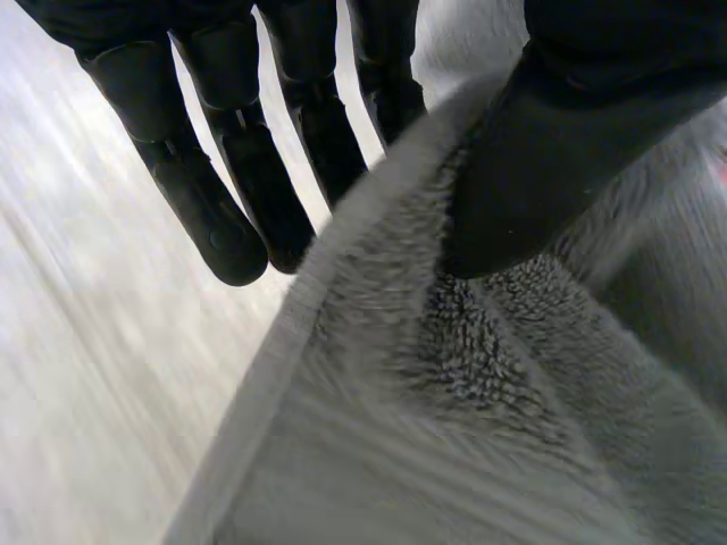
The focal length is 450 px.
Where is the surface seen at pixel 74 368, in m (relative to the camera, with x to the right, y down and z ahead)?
(-0.340, 0.108, 0.518)

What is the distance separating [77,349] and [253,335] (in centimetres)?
21.3

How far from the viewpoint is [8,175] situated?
24.54 inches

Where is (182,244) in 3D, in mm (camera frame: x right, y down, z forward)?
(-276, -48, 673)

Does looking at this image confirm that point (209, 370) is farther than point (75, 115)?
No

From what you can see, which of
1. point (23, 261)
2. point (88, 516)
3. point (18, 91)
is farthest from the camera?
point (18, 91)

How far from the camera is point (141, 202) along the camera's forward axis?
686 millimetres

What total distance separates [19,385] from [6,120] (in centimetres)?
43.5

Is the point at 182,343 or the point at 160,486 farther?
the point at 182,343

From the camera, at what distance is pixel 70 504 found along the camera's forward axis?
1.466ft

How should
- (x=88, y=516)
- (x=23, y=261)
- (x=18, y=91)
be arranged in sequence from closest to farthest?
(x=88, y=516) → (x=23, y=261) → (x=18, y=91)

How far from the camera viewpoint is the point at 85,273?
1.929 feet

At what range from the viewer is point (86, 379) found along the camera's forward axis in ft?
1.694

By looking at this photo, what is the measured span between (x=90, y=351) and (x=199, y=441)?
0.172 meters

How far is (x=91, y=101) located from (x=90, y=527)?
669mm

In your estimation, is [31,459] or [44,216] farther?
[44,216]

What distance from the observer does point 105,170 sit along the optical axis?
692mm

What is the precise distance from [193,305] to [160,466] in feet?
0.700

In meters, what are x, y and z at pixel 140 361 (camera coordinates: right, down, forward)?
(-0.279, 0.106, 0.552)

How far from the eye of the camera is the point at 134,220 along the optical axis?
66.3 centimetres

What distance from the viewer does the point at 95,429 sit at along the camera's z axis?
1.612 ft

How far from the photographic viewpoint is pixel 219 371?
1.916 feet

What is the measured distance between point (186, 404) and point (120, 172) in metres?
0.397
